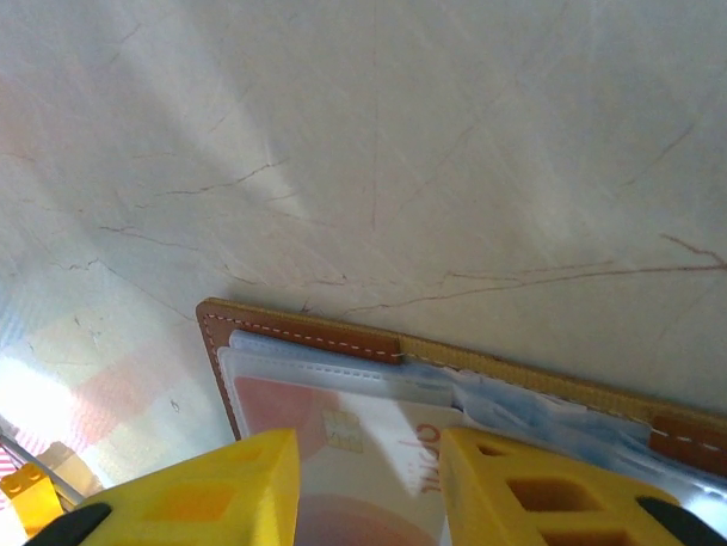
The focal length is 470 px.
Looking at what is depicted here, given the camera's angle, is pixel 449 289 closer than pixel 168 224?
Yes

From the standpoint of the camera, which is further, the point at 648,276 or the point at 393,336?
the point at 393,336

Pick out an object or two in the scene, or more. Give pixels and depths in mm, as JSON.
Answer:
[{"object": "red circle", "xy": [367, 534], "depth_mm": 121}]

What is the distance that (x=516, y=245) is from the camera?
0.071m

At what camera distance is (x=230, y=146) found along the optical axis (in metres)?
0.096

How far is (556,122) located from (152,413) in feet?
0.634

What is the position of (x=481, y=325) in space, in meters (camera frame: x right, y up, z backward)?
(0.020, -0.009, -0.081)

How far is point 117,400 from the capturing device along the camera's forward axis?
8.38 inches

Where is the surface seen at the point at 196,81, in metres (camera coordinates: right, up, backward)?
(-0.033, 0.038, -0.093)

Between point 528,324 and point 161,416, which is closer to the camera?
point 528,324

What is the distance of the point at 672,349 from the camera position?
0.212 feet

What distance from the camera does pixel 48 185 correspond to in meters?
0.152

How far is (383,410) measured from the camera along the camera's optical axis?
0.096 meters

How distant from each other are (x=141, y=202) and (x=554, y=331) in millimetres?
107

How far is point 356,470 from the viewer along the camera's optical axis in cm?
11.0

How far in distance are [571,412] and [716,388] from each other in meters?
0.020

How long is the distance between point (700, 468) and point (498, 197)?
48 mm

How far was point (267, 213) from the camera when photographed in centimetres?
9.9
